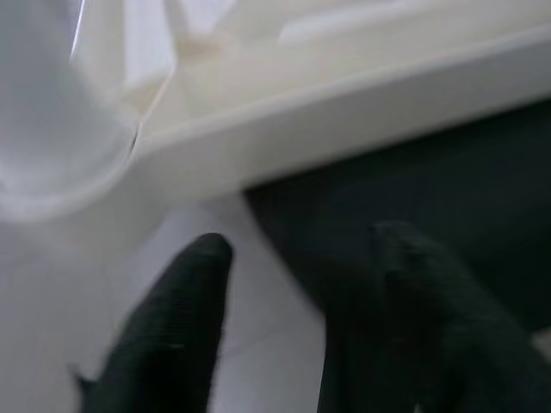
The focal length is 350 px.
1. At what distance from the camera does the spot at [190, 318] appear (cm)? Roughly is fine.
7 cm.
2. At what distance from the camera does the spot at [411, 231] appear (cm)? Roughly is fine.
8 cm.
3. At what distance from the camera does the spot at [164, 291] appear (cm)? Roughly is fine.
7 cm.
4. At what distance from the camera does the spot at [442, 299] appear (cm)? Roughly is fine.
7 cm.
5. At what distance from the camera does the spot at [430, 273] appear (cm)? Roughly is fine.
7 cm.
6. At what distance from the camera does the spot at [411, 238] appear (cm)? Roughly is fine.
8 cm.
